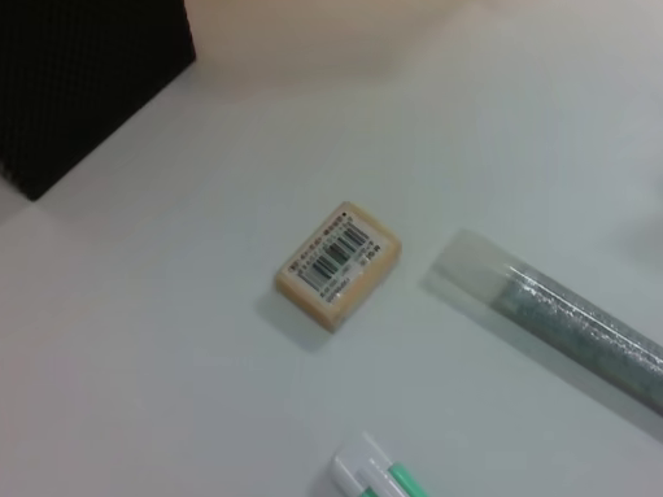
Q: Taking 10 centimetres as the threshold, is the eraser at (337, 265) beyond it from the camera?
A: Yes.
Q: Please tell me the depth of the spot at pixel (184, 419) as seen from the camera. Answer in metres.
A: ~0.220 metres.
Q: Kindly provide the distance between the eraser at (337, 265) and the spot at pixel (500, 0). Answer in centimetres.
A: ~12.3 centimetres.
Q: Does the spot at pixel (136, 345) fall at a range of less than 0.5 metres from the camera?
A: Yes.
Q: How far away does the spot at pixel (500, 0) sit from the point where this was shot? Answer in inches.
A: ~11.1 inches.
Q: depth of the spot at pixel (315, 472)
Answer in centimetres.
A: ~21.5 centimetres.
